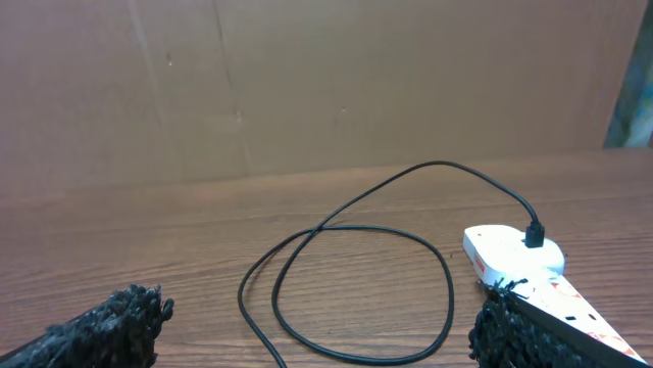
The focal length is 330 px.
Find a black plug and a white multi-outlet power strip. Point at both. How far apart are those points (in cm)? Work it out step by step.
Black plug: at (534, 240), depth ≈ 29.2 cm
White multi-outlet power strip: at (506, 262), depth ≈ 28.9 cm
Difference across the image ≈ 3.2 cm
Depth difference = 29.2 - 28.9 = 0.3 cm
Straight-line distance = √(difference across the image² + depth difference²) = √(3.2² + 0.3²) = 3.2 cm
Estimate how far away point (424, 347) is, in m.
0.282
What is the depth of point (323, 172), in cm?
63.5
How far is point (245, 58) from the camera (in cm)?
56.5
